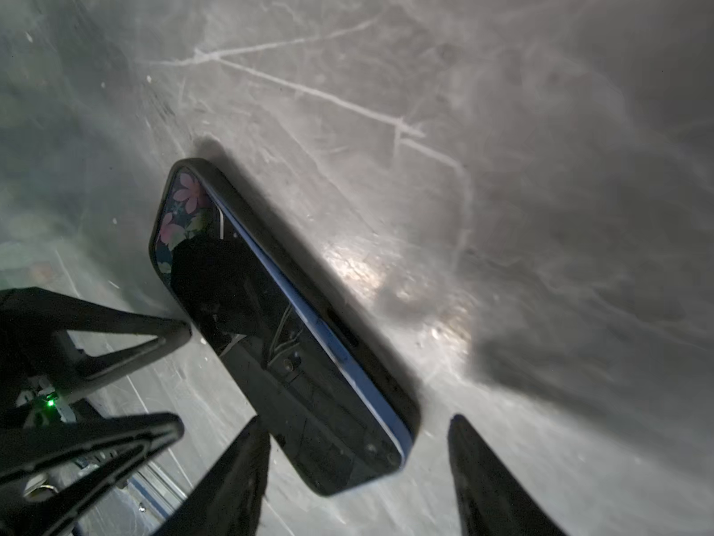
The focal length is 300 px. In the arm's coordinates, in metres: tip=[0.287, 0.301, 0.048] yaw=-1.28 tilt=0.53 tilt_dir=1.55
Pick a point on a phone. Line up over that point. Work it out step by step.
Phone: pixel (339, 416)
Spot straight below the gripper: (379, 384)
Gap right in the picture: about -0.016 m
Gap up in the picture: about -0.017 m
Picture right, in the arm's axes = (cos(yaw), sin(yaw)) = (cos(-1.28), sin(-1.28)) = (0.287, -0.958)
Picture up, in the arm's axes = (-sin(yaw), cos(yaw)) = (0.958, 0.287)
Move = gap right * picture right + gap up * picture up = -0.016 * (0.287, -0.958) + (-0.017) * (0.958, 0.287) = (-0.021, 0.010) m
Target = tip + move = (0.287, 0.301) + (-0.021, 0.010) = (0.266, 0.311) m
Distance to move = sqrt((-0.021)^2 + 0.010^2) = 0.023 m
Lined up before the move (within 0.02 m)? 0.023 >= 0.02, so no
